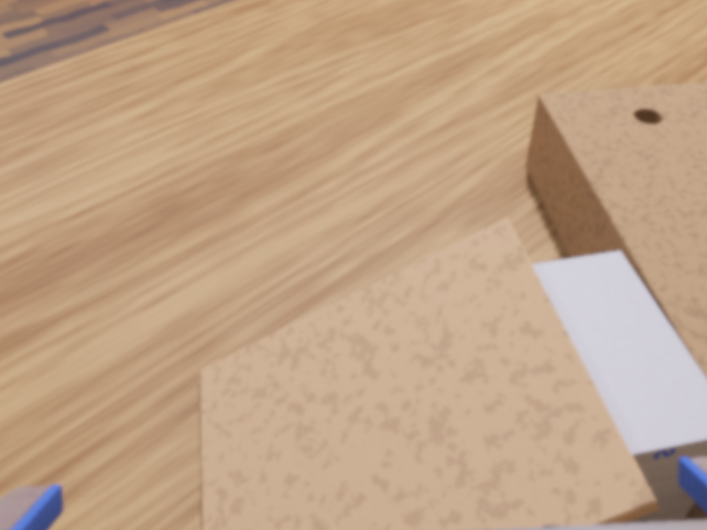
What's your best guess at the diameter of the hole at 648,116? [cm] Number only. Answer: 1.2
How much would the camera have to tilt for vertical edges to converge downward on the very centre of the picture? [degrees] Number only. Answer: 44
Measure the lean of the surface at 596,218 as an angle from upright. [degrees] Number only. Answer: 0
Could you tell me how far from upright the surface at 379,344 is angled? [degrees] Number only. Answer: 64
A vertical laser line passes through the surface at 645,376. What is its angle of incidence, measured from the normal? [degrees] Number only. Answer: 0
